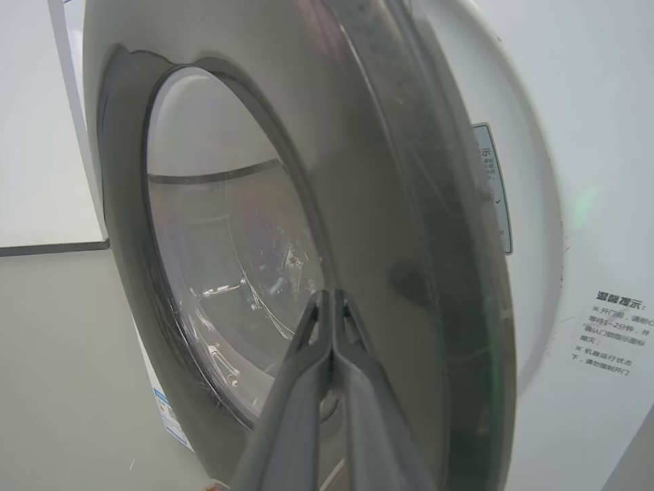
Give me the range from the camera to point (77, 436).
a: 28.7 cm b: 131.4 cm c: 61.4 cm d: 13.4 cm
c
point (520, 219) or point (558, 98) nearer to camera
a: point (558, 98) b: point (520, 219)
a
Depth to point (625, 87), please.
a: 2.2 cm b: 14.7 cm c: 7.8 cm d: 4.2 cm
b
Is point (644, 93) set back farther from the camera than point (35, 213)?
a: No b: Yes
a
